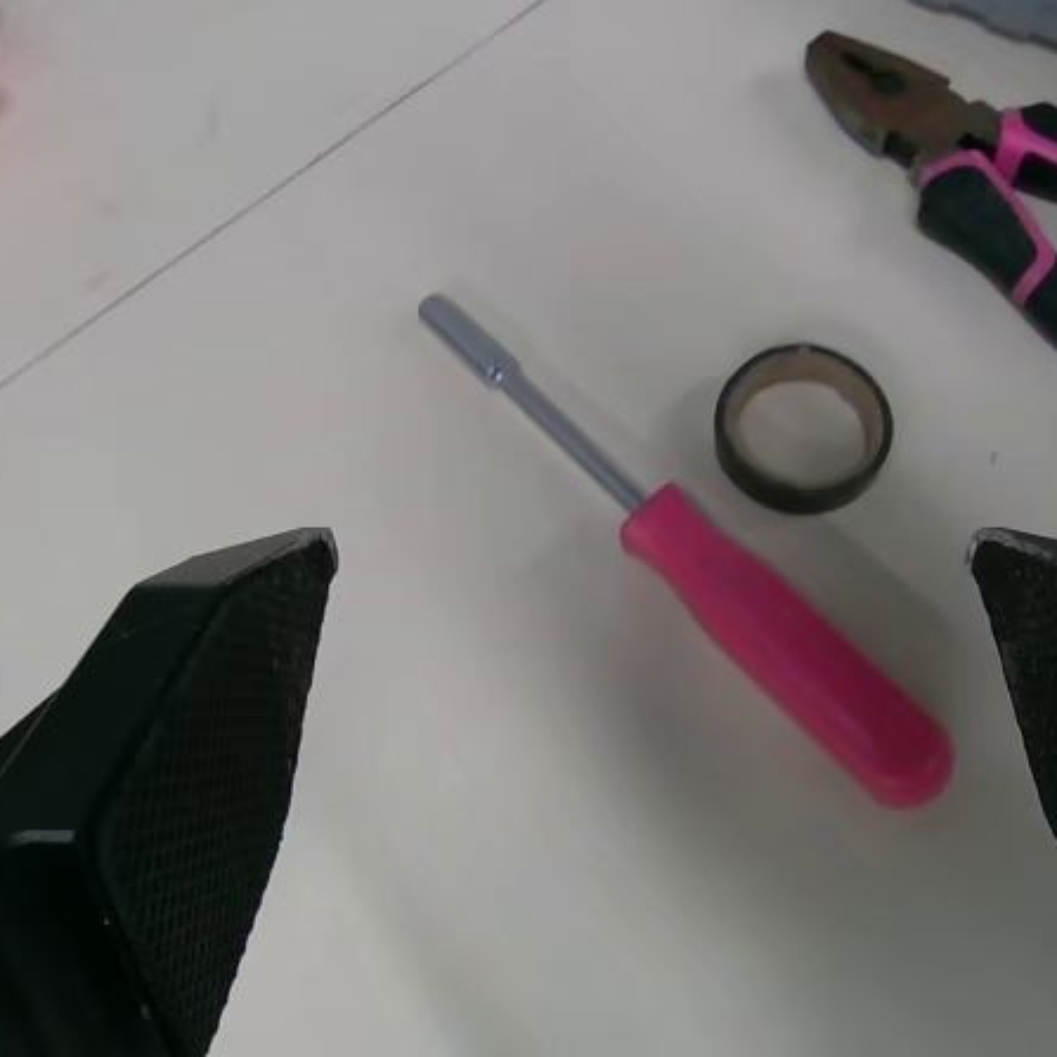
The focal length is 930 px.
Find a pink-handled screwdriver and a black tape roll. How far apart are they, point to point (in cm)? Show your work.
Pink-handled screwdriver: at (755, 618), depth ≈ 19.7 cm
Black tape roll: at (793, 360), depth ≈ 23.3 cm
Gap in the image plane ≈ 6.2 cm
Depth gap = 23.3 - 19.7 = 3.6 cm
Straight-line distance = √(gap in the image plane² + depth gap²) = √(6.2² + 3.6²) = 7.2 cm
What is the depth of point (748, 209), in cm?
26.0
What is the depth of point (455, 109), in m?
0.294
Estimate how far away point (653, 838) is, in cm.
19.6
